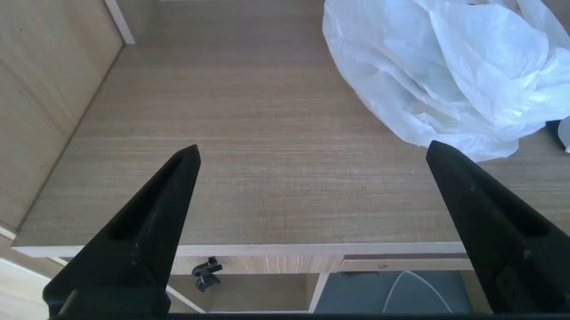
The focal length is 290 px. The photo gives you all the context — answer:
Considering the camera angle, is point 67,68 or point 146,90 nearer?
point 67,68

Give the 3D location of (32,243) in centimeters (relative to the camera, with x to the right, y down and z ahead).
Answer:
(-22.7, 7.1, 25.4)

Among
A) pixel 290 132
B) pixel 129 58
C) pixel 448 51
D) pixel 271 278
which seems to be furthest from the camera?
pixel 271 278

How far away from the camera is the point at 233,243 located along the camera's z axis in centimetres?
26.1

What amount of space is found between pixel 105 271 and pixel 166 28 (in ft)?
1.566

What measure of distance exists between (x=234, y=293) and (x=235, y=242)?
1.853ft

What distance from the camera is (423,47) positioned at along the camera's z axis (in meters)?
0.260

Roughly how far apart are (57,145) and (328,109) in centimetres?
30.2

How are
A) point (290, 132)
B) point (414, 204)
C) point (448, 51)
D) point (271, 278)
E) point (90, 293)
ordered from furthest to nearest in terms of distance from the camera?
point (271, 278)
point (290, 132)
point (414, 204)
point (448, 51)
point (90, 293)

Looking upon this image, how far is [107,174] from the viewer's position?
0.296 m

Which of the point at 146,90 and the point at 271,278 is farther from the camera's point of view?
the point at 271,278

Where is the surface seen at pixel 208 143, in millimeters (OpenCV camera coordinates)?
(-87, -22, 322)

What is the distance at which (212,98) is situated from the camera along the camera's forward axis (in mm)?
363

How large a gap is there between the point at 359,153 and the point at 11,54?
33.7 centimetres

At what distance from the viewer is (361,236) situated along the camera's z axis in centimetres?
26.6

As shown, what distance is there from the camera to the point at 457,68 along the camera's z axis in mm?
240

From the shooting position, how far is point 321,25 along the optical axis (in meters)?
0.468

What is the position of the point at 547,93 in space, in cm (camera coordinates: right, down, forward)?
(18.9, -5.1, 21.0)

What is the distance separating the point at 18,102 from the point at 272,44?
0.310 meters

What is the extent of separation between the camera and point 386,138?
33.2 centimetres

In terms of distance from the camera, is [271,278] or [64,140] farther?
[271,278]

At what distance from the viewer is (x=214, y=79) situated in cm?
38.5

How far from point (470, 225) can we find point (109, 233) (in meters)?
0.112
